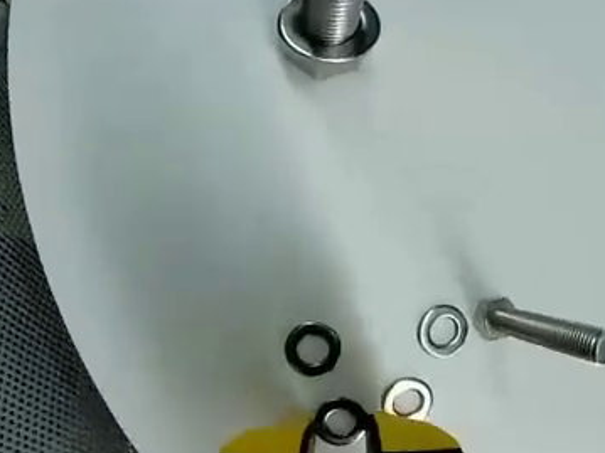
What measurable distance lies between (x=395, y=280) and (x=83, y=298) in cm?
12.0

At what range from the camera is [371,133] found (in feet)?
0.41

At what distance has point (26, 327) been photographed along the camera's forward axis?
122mm

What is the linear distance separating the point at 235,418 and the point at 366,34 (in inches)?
5.76

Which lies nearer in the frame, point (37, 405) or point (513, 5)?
point (37, 405)

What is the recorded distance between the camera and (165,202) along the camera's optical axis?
0.12 meters

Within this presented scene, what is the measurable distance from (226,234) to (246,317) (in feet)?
0.10

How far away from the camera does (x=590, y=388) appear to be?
11.5 cm

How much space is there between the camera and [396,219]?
0.402 feet

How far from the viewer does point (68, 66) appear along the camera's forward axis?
13.1 centimetres

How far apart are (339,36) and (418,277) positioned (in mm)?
89

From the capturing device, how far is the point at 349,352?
0.389ft

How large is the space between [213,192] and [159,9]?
9.6cm

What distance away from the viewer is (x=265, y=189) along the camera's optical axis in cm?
12.4

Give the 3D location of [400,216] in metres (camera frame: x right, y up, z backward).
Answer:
(0.034, 0.004, -0.123)

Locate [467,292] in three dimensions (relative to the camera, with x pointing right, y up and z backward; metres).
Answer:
(0.061, -0.023, -0.120)

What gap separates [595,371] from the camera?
11.6 centimetres

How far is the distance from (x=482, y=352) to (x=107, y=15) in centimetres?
22.6

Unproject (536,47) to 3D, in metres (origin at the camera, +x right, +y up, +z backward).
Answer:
(0.111, 0.091, -0.130)
